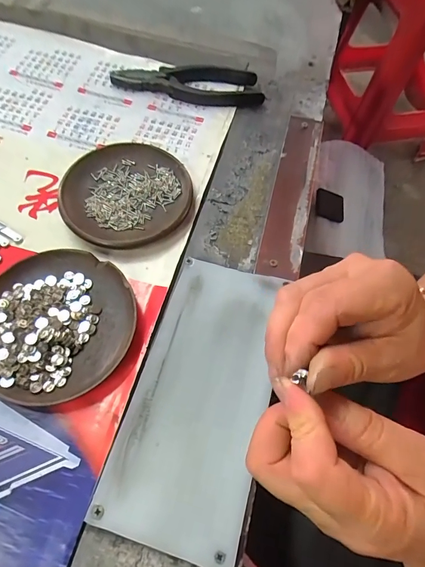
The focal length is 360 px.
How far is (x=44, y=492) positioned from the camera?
22.8 centimetres

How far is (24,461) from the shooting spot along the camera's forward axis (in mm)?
235

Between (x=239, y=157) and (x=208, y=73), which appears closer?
(x=239, y=157)

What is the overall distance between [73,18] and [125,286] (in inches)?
16.40

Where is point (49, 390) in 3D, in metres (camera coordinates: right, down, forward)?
(-0.112, 0.073, 0.245)

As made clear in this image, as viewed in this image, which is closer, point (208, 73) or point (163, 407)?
point (163, 407)

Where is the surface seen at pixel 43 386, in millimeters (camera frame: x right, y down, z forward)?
(-116, 71, 246)

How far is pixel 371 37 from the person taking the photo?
3.991 ft

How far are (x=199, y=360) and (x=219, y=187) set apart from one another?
173mm

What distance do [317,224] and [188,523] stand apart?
2.886 ft

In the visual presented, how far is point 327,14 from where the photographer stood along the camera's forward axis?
517mm

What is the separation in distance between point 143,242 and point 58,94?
228mm

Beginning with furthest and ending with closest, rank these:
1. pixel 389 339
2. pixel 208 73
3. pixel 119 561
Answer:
pixel 208 73
pixel 119 561
pixel 389 339

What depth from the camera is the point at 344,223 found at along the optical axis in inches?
39.90

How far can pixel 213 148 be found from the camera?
361mm

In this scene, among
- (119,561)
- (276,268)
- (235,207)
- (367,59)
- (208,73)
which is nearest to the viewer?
(119,561)

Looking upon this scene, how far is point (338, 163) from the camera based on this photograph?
1.105m

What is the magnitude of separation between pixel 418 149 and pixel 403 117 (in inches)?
6.95

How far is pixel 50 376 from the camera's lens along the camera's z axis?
0.821 ft

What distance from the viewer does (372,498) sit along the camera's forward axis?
0.149m

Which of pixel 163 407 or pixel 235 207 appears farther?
pixel 235 207

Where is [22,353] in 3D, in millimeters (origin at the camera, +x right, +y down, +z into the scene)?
(-133, 49, 251)

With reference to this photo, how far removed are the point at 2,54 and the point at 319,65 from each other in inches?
14.98
